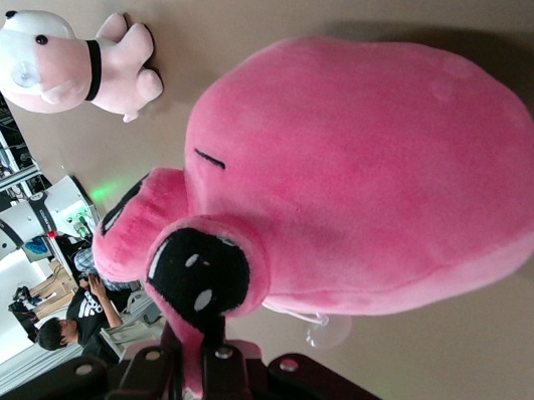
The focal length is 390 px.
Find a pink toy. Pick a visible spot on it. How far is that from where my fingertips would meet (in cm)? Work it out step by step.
Where the fingertips would meet: pixel (198, 322), depth ≈ 16.4 cm
Pink toy: pixel (371, 169), depth ≈ 15.5 cm
Forward = object depth - fingertip depth = 15.5 - 16.4 = -0.9 cm
Right of the fingertips ≈ 7.0 cm
Down from the fingertips ≈ -6.4 cm
Distance = sqrt(forward^2 + right^2 + down^2) = sqrt((-0.9)^2 + 7.0^2 + (-6.4)^2) = 9.5 cm
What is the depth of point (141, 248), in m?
0.171
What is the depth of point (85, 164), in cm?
103.4
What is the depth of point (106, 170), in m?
0.902
